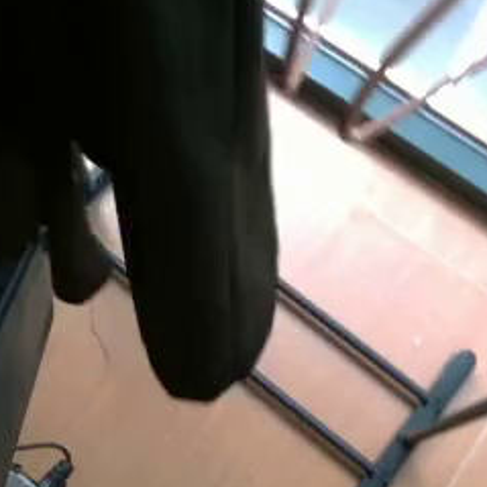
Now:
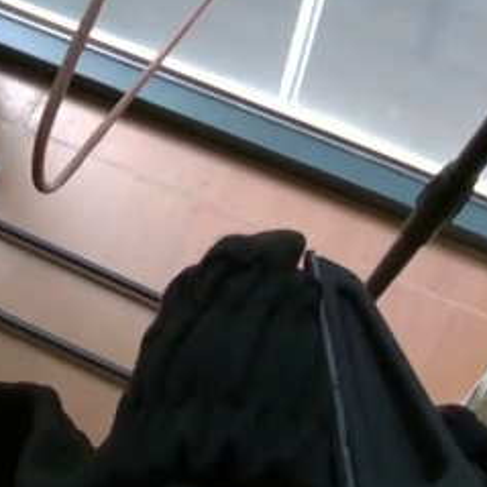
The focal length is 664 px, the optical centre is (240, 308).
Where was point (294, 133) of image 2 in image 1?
[478, 156]
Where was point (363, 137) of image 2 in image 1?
out of view
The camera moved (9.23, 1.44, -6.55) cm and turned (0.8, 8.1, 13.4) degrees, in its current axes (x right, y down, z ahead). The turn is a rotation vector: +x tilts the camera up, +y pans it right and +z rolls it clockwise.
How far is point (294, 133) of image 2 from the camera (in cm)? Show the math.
Match in image 1: (478, 156)
Lens distortion: small
Corrected for the turn = (478, 156) rotated by (-0.8, -8.1, -13.4) degrees = (338, 132)
Disparity in x = 338 - 294 = 44 px
Pixels from centre = 338 - 240 = 98 px
Depth = (focal length * move right - pixels from centre * move ahead) / disparity = (664 * 9.23 - 98 * (-6.55)) / 44 = (6128.72 - (-641.9)) / 44 = 6770.62 / 44 = 153.9 cm
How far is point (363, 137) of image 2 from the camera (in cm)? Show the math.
Match in image 1: out of view, so can't triangulate
Depth by eye ≈ 151.4 cm
